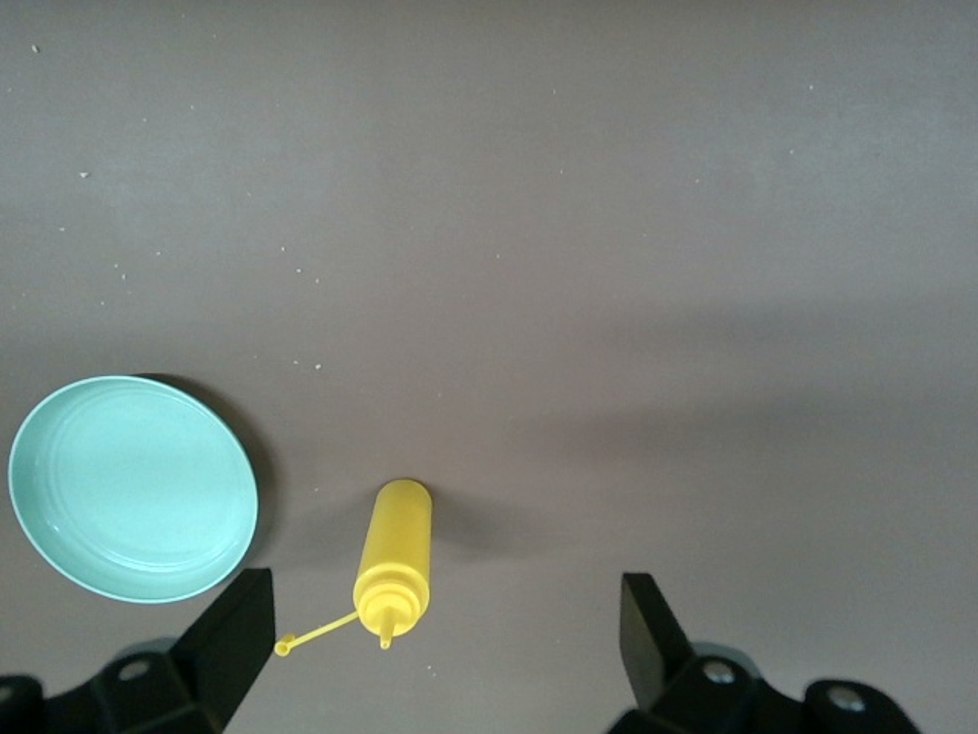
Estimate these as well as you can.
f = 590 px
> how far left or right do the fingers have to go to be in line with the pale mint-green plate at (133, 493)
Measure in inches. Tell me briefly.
From here, 11.5 inches left.
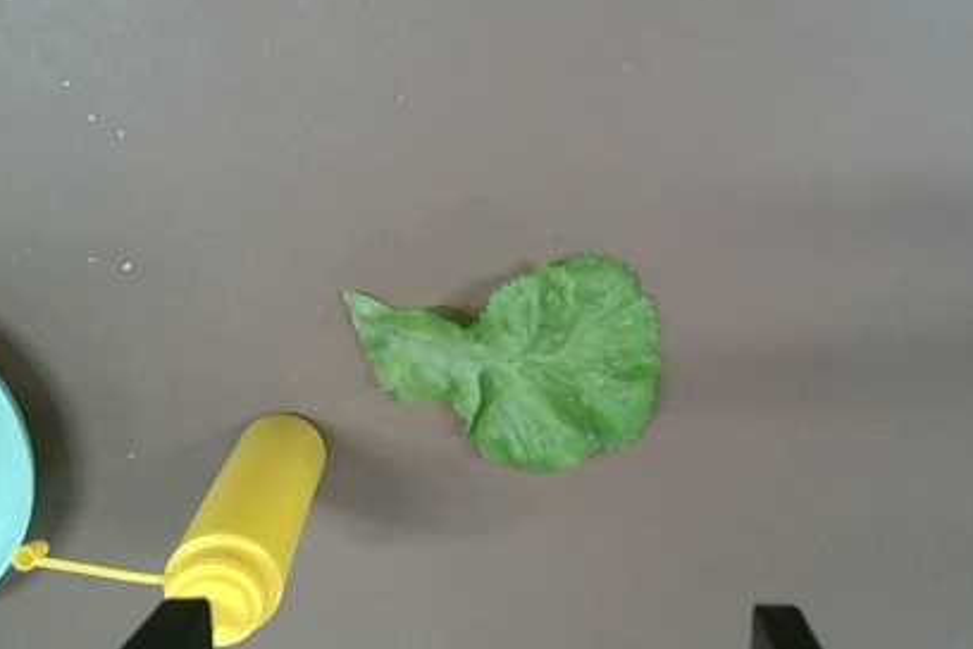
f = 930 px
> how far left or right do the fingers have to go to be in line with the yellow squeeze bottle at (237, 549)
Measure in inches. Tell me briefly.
From here, 4.6 inches left.
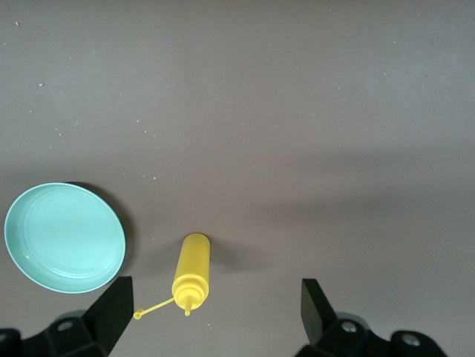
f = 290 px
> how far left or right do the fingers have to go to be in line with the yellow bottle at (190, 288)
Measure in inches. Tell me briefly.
From here, 1.9 inches left.
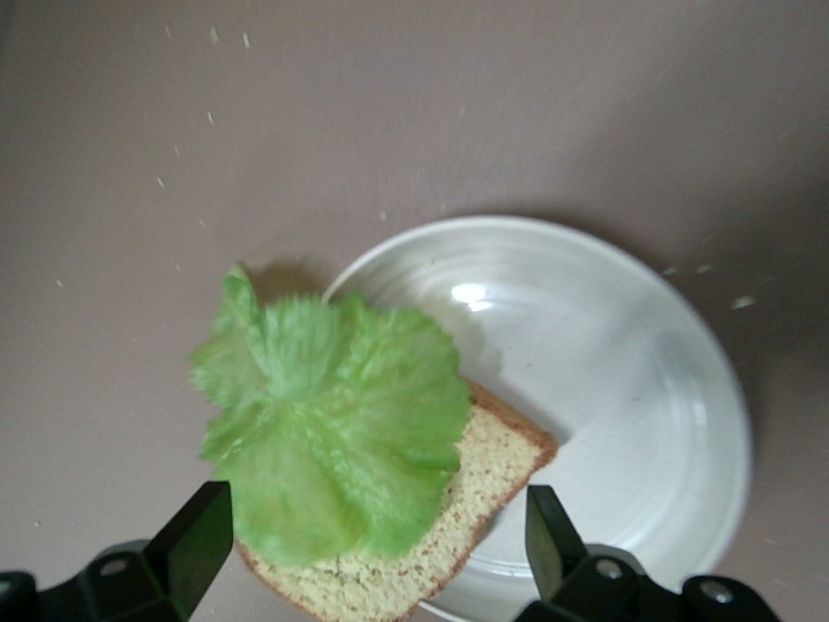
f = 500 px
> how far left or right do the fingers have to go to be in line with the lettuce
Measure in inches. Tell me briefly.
From here, 1.0 inches left.
